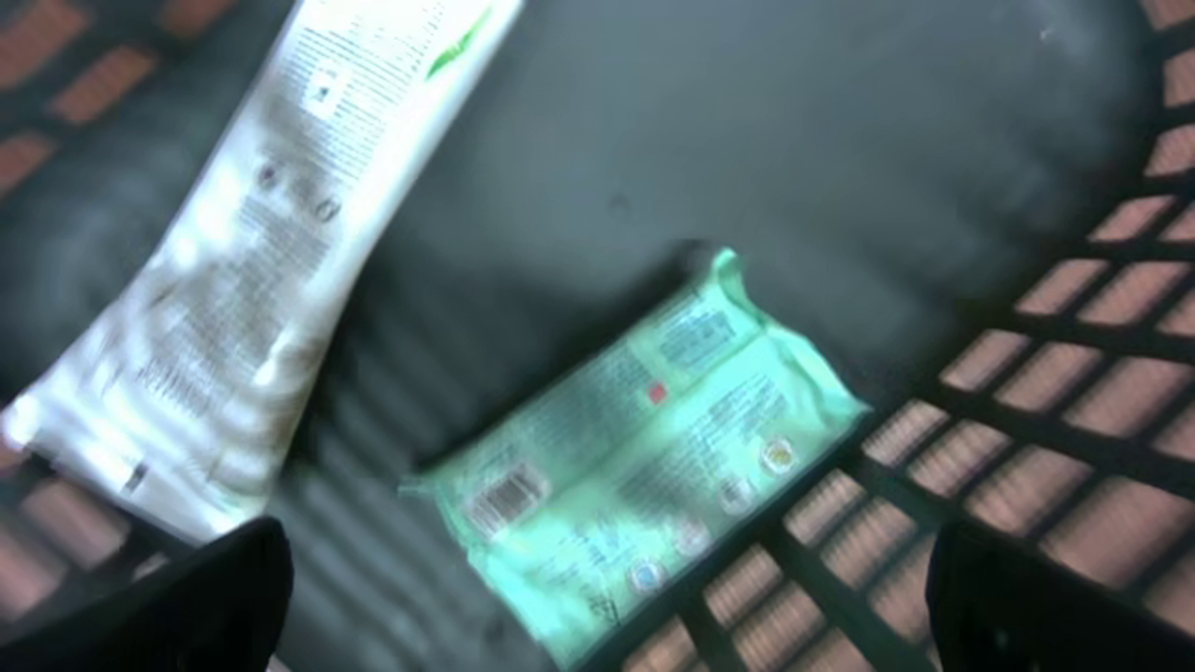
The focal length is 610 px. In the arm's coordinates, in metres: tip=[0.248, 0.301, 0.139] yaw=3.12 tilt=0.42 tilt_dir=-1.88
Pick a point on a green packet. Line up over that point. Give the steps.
Green packet: pixel (620, 473)
Where the gripper would land: (556, 422)
Error right in the picture ~ 0.020 m
Error up in the picture ~ -0.016 m
Picture right, in the arm's axes = (cos(yaw), sin(yaw)) = (cos(3.12), sin(3.12)) = (-1.000, 0.022)
Picture up, in the arm's axes = (-sin(yaw), cos(yaw)) = (-0.022, -1.000)
Move = error right * picture right + error up * picture up = 0.020 * (-1.000, 0.022) + (-0.016) * (-0.022, -1.000) = (-0.020, 0.016) m
Goal = tip + move = (0.248, 0.301) + (-0.020, 0.016) = (0.228, 0.317) m
Distance to move = sqrt((-0.020)**2 + 0.016**2) = 0.026 m
Lined up before the move (within 0.02 m)? 0.026 >= 0.02, so no
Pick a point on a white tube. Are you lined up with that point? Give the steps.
White tube: pixel (159, 413)
Where the gripper would land: (556, 422)
Error right in the picture ~ -0.113 m
Error up in the picture ~ 0.006 m
Picture right, in the arm's axes = (cos(yaw), sin(yaw)) = (cos(3.12), sin(3.12)) = (-1.000, 0.022)
Picture up, in the arm's axes = (-sin(yaw), cos(yaw)) = (-0.022, -1.000)
Move = error right * picture right + error up * picture up = -0.113 * (-1.000, 0.022) + 0.006 * (-0.022, -1.000) = (0.113, -0.008) m
Goal = tip + move = (0.248, 0.301) + (0.113, -0.008) = (0.361, 0.293) m
Distance to move = sqrt(0.113**2 + (-0.008)**2) = 0.113 m
Lined up (within 0.02 m)? 0.113 >= 0.02, so no
